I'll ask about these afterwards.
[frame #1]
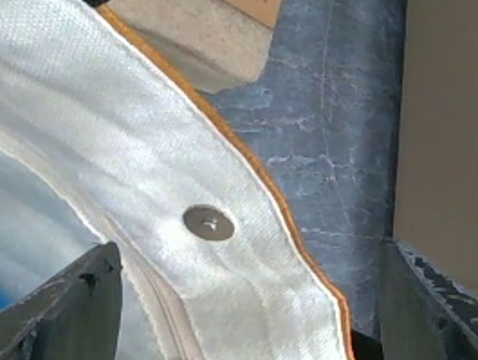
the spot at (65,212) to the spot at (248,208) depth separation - 3.1 cm
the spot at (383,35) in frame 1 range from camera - 46.1 cm
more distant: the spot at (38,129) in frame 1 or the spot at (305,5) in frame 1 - the spot at (305,5) in frame 1
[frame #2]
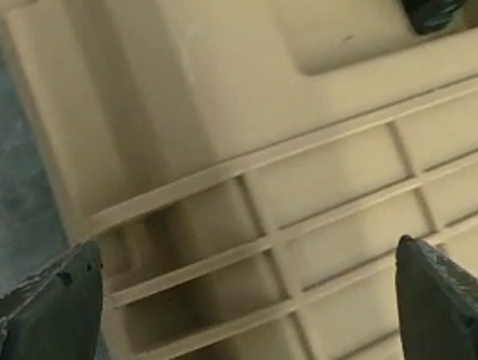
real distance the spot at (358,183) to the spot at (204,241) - 4.3 cm
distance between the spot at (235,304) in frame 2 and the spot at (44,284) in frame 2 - 6.4 cm
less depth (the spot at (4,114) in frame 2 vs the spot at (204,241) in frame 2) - the spot at (204,241) in frame 2
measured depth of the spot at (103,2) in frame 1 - 12.9 cm
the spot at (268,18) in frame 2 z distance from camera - 18.6 cm
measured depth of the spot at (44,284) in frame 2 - 11.9 cm
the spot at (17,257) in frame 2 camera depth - 35.9 cm
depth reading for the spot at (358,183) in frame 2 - 18.3 cm
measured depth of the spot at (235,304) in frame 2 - 17.3 cm
